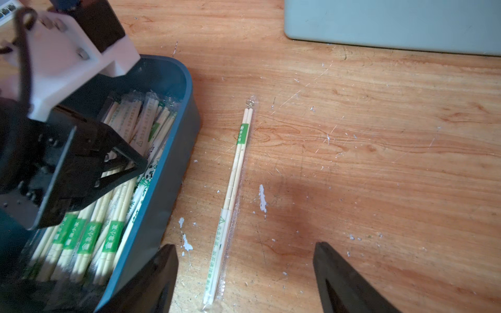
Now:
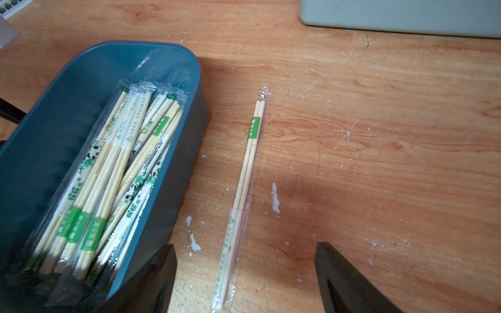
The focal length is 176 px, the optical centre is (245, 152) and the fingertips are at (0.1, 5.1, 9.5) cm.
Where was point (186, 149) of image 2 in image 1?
[179, 154]
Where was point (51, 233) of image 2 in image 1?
[47, 241]
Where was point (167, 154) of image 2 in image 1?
[160, 158]
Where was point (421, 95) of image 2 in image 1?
[391, 103]
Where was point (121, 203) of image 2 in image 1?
[116, 206]
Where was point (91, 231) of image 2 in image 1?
[88, 235]
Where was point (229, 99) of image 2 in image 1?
[219, 107]
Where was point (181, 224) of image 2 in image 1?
[174, 225]
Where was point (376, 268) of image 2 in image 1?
[353, 259]
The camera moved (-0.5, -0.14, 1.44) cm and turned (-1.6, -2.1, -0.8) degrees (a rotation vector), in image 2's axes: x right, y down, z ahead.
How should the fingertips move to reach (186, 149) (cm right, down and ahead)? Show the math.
Same point in image 1: (179, 154)
Lens distortion: small
Without the rotation = (179, 154) rotated by (1.6, 2.1, 0.8) degrees = (186, 148)
Shift in y = 148 − 149 = -1 px, too small to triangulate
Estimated depth ≈ 17.0 cm
Right of the camera = (x − centre x) × depth ÷ focal length = (186 − 245) × 17.0 ÷ 176 = -5.7 cm
Down from the camera = (y − centre y) × depth ÷ focal length = (149 − 152) × 17.0 ÷ 176 = -0.3 cm
Offset = (right, down, depth) − fingertips = (-5.7, -0.3, 17.0) − (0.1, 5.1, 9.5) = (-5.8, -5.4, 7.5) cm
Between the fingers? no
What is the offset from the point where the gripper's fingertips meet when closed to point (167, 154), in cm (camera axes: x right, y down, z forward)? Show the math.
Same point in image 1: (160, 158)
Lens distortion: small
Without the rotation = (160, 158) rotated by (1.6, 2.1, 0.8) degrees = (168, 152)
Shift in y = 152 − 154 = -2 px, too small to triangulate
Estimated depth ≈ 14.2 cm
Right of the camera = (x − centre x) × depth ÷ focal length = (167 − 245) × 14.2 ÷ 176 = -6.3 cm
Down from the camera = (y − centre y) × depth ÷ focal length = (154 − 152) × 14.2 ÷ 176 = 0.2 cm
Offset = (right, down, depth) − fingertips = (-6.3, 0.2, 14.2) − (0.1, 5.1, 9.5) = (-6.4, -4.9, 4.7) cm
Between the fingers? no
